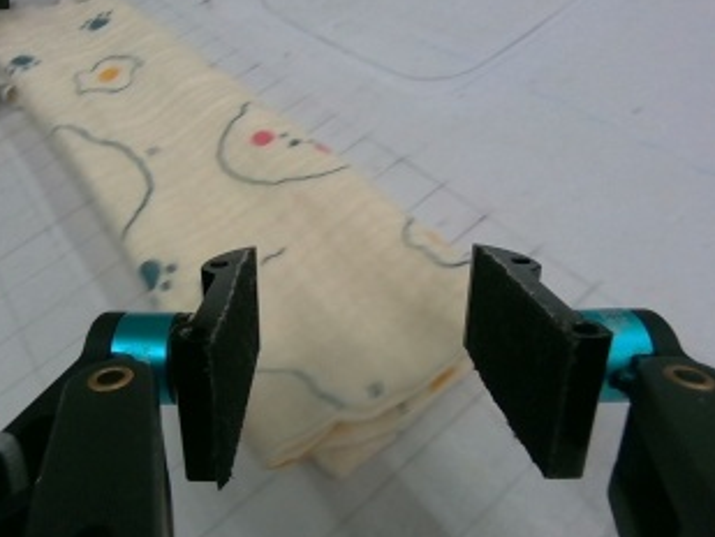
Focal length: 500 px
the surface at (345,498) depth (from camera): 12 centimeters
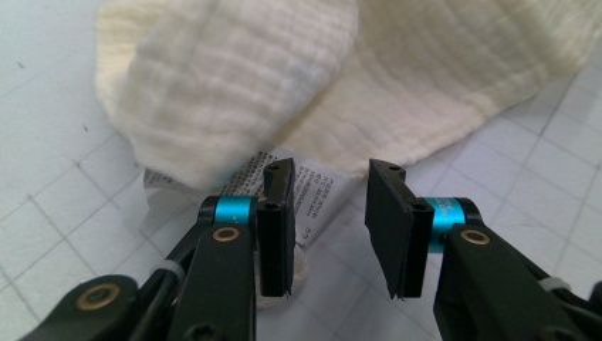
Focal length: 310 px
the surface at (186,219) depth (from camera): 12 centimeters
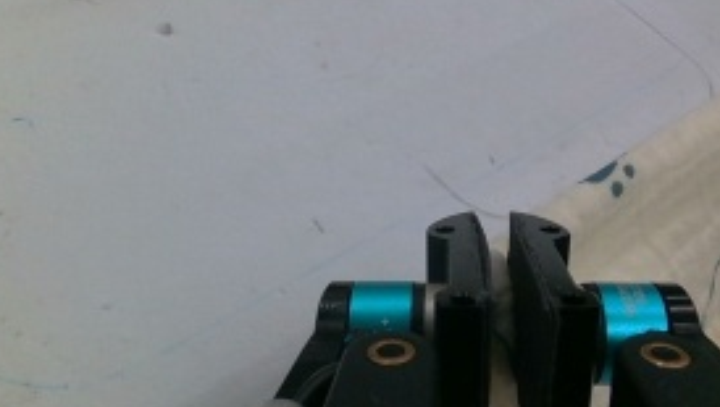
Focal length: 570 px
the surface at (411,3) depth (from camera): 24 centimeters
